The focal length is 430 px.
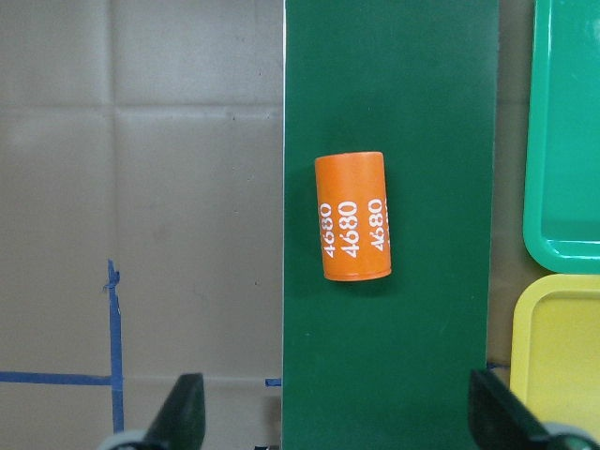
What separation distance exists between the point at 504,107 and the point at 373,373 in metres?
0.25

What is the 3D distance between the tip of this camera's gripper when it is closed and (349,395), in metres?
0.17

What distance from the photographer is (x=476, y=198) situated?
1.007 ft

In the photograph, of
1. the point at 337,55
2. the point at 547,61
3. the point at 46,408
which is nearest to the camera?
the point at 337,55

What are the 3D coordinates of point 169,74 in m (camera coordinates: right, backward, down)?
(-0.120, -0.380, -0.130)

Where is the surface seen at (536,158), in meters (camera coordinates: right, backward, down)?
(0.186, -0.349, -0.051)

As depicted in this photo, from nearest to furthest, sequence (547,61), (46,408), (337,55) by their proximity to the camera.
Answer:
(337,55), (547,61), (46,408)

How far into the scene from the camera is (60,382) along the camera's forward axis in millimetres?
404

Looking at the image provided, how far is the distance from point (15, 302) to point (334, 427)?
312mm

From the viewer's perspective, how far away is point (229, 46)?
377mm

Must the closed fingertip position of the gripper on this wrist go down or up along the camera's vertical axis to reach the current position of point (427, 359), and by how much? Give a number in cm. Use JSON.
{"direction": "down", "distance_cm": 4.0}

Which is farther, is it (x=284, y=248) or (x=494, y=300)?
(x=494, y=300)

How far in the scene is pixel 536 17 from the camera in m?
0.34

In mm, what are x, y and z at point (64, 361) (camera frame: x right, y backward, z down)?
(-225, -403, 130)

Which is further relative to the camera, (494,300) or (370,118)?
(494,300)

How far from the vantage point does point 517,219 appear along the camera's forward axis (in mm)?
379

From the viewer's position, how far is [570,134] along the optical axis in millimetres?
370

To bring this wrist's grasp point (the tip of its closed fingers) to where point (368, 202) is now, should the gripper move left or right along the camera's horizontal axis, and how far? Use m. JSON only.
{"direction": "right", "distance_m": 0.030}

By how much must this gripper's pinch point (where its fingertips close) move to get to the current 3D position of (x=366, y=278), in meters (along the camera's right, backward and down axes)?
(0.029, -0.123, -0.023)

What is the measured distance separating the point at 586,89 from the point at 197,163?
0.34 meters

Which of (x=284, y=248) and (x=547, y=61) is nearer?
(x=284, y=248)

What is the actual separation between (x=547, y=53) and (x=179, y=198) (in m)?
0.33

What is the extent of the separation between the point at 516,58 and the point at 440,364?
262 mm

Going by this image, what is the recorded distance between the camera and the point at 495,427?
0.12 meters

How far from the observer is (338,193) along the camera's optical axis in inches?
10.90

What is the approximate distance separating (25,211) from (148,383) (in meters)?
0.19

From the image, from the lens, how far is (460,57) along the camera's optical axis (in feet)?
0.98
